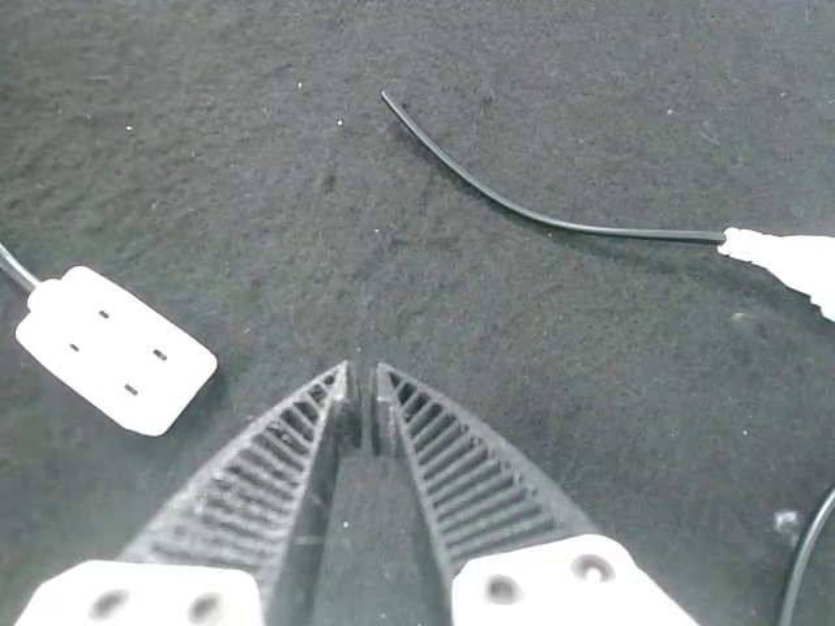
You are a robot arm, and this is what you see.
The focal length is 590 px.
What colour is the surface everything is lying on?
Dark grey

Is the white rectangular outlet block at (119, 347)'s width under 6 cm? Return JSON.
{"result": true}

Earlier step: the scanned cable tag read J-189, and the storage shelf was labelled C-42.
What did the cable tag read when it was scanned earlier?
J-189

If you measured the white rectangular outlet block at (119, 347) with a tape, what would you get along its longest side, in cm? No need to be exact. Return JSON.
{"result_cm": 6}

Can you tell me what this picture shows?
A gripper with two ribbed, tapering fingers is held over a dark fuzzy surface with a white outlet block, some cords and another white object at the right edge.

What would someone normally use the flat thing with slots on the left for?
It is used for plugging in electrical devices to give them power.

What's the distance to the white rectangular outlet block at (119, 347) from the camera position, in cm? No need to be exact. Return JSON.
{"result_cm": 16}

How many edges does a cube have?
A cube has twelve edges.

